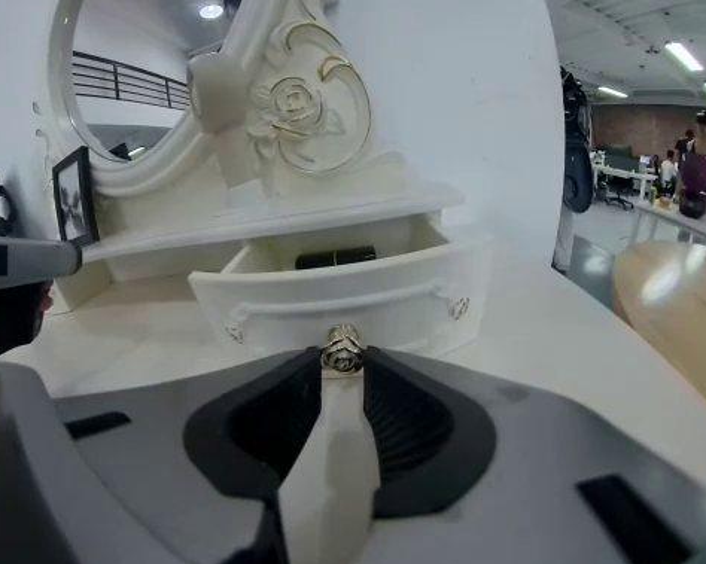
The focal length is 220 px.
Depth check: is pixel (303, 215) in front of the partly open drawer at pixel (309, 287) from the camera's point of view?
no

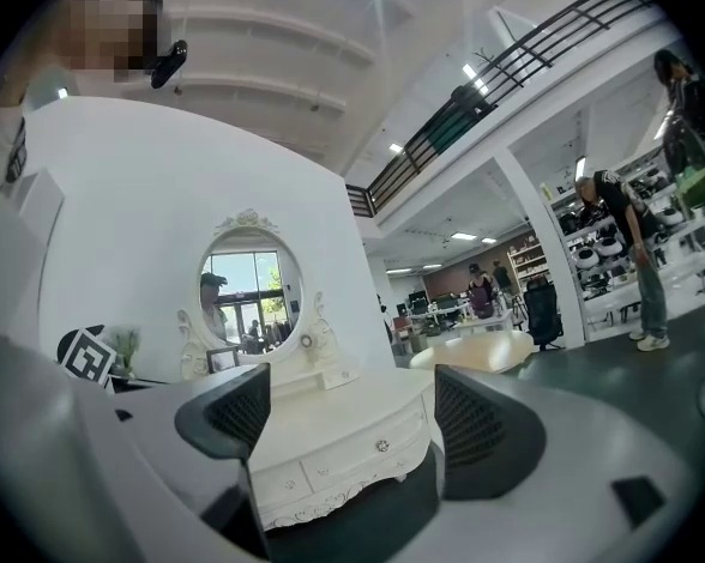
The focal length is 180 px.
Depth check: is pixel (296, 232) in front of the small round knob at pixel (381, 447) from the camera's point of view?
no

